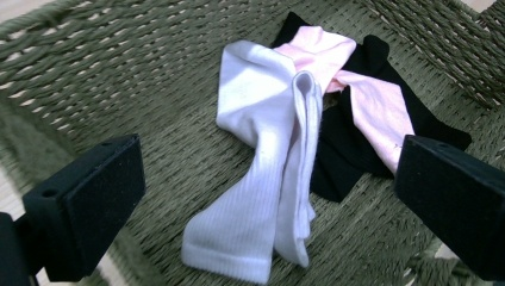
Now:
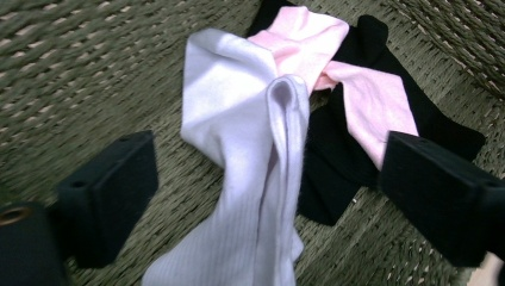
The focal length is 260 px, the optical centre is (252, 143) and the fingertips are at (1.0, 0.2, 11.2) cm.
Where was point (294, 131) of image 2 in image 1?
[312, 110]
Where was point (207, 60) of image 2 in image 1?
[239, 65]
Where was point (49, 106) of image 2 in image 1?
[117, 93]
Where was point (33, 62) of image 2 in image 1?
[117, 56]
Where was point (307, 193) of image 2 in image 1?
[319, 174]
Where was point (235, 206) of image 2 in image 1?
[265, 166]
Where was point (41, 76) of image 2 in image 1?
[119, 68]
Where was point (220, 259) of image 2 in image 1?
[251, 208]
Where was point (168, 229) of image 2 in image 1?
[203, 197]
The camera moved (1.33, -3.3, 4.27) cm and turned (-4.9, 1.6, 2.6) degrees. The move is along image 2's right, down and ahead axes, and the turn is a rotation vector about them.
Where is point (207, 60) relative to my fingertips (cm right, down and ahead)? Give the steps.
In image 1: (239, 65)
Lens distortion: small
With the camera's turn undone = (239, 65) rotated by (4.9, -1.6, -2.6) degrees = (227, 41)
Disparity in x = 227 - 207 = 20 px
Pixels from centre = 227 - 252 = -25 px
Depth = (focal length * move right - pixels from centre * move ahead) / disparity = (260 * 1.33 - (-25) * 4.27) / 20 = (345.8 - (-106.75)) / 20 = 452.55 / 20 = 22.6 cm
Right of the camera = (x - centre x) * depth / focal length = (207 - 252) * 22.6 / 260 = -3.9 cm
Down from the camera = (y - centre y) * depth / focal length = (60 - 143) * 22.6 / 260 = -7.2 cm
Offset = (right, down, depth) - fingertips = (-3.9, -7.2, 22.6) - (1.0, 0.2, 11.2) = (-4.9, -7.4, 11.4) cm
Between the fingers? no
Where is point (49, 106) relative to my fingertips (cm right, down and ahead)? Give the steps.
In image 1: (117, 93)
Lens distortion: small
With the camera's turn undone = (117, 93) rotated by (4.9, -1.6, -2.6) degrees = (102, 75)
Disparity in x = 102 - 49 = 53 px
Pixels from centre = 102 - 252 = -150 px
Depth = (focal length * move right - pixels from centre * move ahead) / disparity = (260 * 1.33 - (-150) * 4.27) / 53 = (345.8 - (-640.5)) / 53 = 986.3 / 53 = 18.6 cm
Right of the camera ≈ -14.7 cm
Down from the camera ≈ -2.7 cm
Offset = (right, down, depth) - fingertips = (-14.7, -2.7, 18.6) - (1.0, 0.2, 11.2) = (-15.7, -2.9, 7.4) cm
Between the fingers? no
